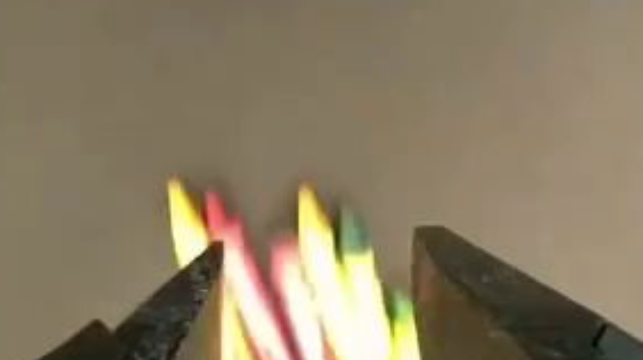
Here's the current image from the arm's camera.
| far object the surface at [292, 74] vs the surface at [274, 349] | The surface at [274, 349]. |
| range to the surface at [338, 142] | 191 millimetres. |
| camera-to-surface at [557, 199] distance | 216 millimetres. |
